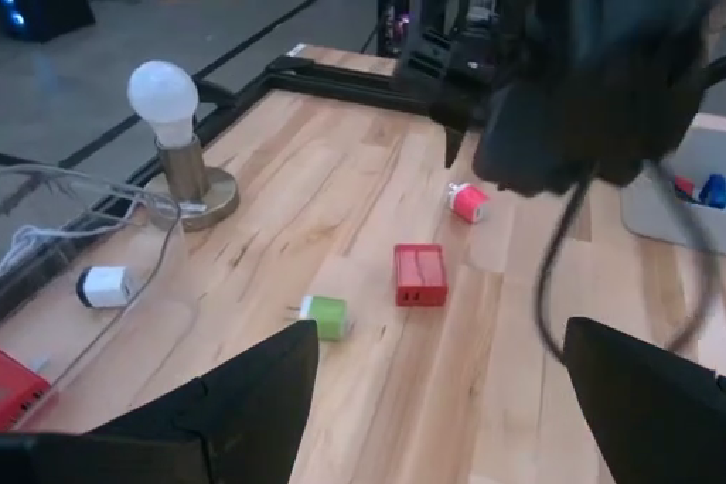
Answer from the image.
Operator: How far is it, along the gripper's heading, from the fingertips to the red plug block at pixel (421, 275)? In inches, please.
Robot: 11.8 in
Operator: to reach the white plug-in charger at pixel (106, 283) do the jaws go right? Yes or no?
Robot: no
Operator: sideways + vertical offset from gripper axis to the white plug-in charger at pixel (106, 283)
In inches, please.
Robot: left 10.3 in; down 3.7 in
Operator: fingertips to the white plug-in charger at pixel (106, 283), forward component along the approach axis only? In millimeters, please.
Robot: 254 mm
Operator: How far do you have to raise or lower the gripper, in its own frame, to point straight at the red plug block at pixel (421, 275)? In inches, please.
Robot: down 4.1 in
